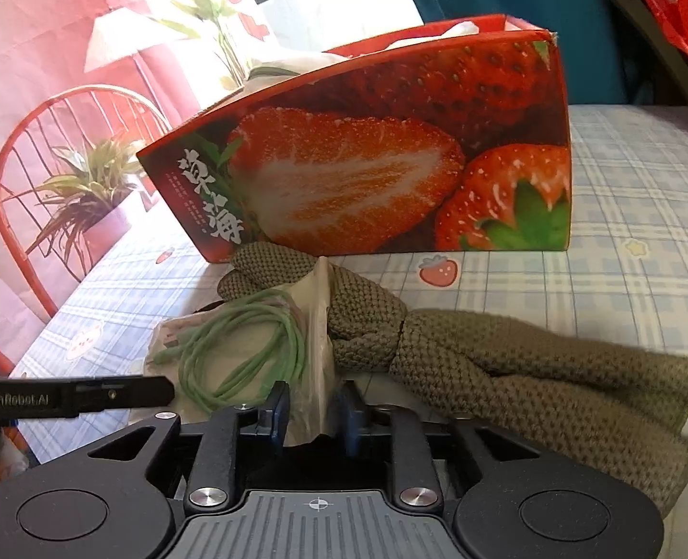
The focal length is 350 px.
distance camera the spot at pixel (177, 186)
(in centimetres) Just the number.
26.1
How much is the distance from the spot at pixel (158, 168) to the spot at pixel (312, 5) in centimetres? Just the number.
193.3
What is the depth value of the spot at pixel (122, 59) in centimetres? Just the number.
51.2
